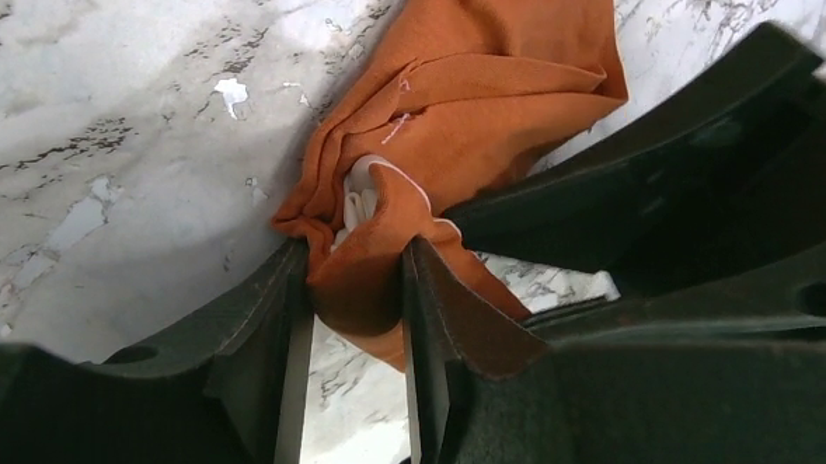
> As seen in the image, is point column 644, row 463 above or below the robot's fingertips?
Below.
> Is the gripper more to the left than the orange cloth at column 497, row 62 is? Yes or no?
Yes.
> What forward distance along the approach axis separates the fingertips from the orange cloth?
46 millimeters.
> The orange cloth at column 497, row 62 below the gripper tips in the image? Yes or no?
No.
